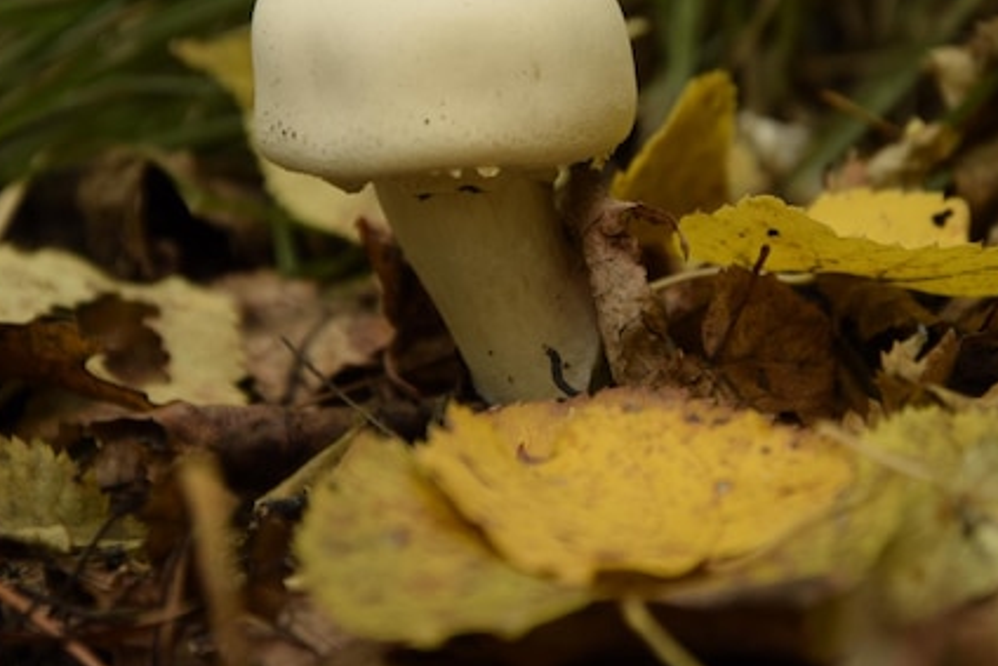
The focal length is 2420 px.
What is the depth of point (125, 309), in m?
0.461
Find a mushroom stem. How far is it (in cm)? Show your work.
Pixel: (500, 281)
Opposite edges: (434, 180), (577, 391)
Span in pixels = √((577 - 434)² + (391 - 180)²) = 255 px
True span ≈ 4.3 cm
Depth = focal length × true span / span in pixels = 2420 × 4.3 / 255 = 40.8 cm
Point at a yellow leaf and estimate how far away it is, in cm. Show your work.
Pixel: (629, 481)
Opposite edges: (427, 471), (841, 485)
Span in pixels = √((841 - 427)² + (485 - 471)²) = 414 px
True span ≈ 5.8 cm
Depth = focal length × true span / span in pixels = 2420 × 5.8 / 414 = 33.9 cm
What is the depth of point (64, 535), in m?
0.373
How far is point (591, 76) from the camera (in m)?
0.371
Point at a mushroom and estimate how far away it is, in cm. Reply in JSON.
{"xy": [455, 114], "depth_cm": 35.9}
